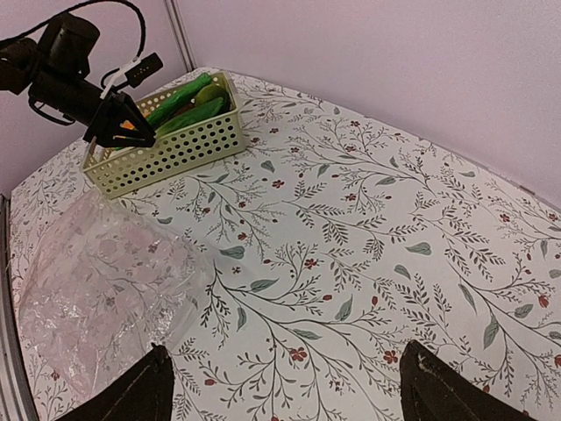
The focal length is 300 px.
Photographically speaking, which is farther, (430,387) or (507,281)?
(507,281)

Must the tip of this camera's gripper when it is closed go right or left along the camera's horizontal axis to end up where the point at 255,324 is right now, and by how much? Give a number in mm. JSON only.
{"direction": "left", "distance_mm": 29}

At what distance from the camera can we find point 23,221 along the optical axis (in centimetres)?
49.3

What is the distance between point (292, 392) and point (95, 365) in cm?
23.5

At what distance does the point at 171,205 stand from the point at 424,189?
1.226ft

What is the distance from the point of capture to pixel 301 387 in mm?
246

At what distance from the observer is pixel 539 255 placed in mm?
279

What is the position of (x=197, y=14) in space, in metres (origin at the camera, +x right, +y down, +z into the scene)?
(-0.239, -0.551, 0.703)

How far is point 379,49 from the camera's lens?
1.417 ft

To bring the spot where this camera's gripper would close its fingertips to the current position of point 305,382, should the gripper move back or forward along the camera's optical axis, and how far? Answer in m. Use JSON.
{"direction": "forward", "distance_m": 0.156}

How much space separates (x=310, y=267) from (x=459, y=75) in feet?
1.147

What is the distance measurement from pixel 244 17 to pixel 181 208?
0.480m

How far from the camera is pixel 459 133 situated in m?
0.420

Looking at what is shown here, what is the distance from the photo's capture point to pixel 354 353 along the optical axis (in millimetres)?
261

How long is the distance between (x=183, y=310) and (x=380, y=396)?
23.0 cm

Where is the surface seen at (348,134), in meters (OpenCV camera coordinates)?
(0.114, -0.126, 0.491)

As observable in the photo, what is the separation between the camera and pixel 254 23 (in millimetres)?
592

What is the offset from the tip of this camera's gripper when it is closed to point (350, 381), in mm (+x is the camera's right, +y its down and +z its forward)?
(63, 109, 150)

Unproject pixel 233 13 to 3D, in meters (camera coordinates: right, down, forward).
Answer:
(-0.116, -0.471, 0.611)

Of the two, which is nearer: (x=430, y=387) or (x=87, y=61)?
(x=430, y=387)

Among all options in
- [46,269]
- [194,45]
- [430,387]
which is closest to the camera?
[430,387]

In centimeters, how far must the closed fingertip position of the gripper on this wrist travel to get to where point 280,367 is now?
19.7

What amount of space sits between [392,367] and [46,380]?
1.382ft

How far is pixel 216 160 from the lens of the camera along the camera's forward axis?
493 millimetres

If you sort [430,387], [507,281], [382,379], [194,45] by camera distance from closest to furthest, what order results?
1. [430,387]
2. [382,379]
3. [507,281]
4. [194,45]

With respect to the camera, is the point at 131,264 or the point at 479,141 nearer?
the point at 131,264

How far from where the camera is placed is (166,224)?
0.413 meters
